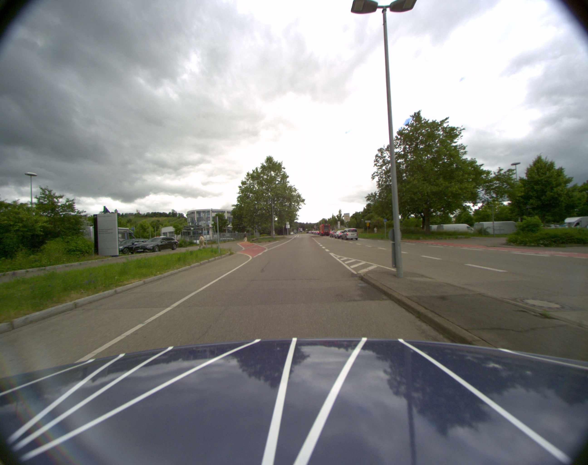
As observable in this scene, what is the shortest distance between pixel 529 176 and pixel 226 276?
4032 centimetres

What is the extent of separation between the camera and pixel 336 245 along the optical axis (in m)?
24.0

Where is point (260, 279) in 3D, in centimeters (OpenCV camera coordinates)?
(-130, 165, 766)

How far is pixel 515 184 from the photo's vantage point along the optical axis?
2378 centimetres

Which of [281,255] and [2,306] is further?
[281,255]

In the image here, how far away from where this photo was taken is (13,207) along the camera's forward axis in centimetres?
1060

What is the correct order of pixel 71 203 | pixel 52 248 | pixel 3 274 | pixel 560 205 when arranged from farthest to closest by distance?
pixel 560 205, pixel 71 203, pixel 52 248, pixel 3 274

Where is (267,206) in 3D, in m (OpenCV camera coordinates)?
(-5.33, -5.33, 39.41)

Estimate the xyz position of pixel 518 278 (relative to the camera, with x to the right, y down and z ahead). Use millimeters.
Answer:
(7204, 1392, 6663)

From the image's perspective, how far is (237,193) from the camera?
4426 cm

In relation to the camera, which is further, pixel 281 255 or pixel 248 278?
pixel 281 255

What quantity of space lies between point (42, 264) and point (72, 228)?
4092 millimetres

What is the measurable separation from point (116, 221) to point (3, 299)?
1145cm

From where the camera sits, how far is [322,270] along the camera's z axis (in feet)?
29.5

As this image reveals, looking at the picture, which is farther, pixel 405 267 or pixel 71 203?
pixel 71 203

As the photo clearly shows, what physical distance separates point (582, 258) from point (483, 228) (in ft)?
82.2

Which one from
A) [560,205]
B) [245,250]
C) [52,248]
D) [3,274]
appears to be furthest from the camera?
[560,205]

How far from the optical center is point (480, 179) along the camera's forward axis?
24.4 m

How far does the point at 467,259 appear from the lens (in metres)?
10.5

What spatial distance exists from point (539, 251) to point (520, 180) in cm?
2376

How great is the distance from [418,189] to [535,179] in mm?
15978

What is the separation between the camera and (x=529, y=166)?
93.5 ft

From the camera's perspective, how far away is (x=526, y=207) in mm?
25892
